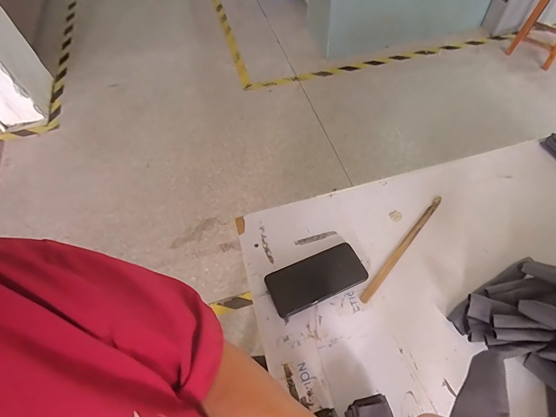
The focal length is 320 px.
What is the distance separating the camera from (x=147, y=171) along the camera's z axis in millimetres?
1799

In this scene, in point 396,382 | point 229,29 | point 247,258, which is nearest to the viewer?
point 396,382

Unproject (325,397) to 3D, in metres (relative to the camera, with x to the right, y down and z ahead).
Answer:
(0.069, 0.271, 0.459)

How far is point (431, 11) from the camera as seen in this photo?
2.082m

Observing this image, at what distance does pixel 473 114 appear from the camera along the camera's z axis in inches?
78.89

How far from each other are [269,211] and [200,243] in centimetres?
96.2

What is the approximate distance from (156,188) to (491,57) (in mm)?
2340

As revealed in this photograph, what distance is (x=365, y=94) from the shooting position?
6.610ft

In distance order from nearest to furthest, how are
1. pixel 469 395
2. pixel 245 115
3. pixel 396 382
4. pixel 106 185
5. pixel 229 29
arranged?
1. pixel 469 395
2. pixel 396 382
3. pixel 106 185
4. pixel 245 115
5. pixel 229 29

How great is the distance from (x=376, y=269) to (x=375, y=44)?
2.060 m

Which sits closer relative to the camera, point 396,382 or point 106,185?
point 396,382

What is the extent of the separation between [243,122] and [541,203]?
5.305ft

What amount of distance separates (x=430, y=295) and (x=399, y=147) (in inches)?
59.33

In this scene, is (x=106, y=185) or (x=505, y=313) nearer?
(x=505, y=313)

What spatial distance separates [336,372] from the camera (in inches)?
18.75

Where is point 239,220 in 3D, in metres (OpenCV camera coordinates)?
(-0.073, 0.024, 0.630)

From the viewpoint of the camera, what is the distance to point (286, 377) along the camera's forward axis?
1.577 ft

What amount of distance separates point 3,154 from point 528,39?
11.082 feet

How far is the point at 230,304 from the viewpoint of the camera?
134.5cm

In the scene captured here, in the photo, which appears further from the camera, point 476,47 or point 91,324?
point 476,47

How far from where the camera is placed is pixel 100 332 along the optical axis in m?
0.231

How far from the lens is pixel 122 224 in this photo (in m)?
1.587

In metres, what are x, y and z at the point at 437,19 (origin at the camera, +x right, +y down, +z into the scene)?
(1.070, -1.266, 2.088)
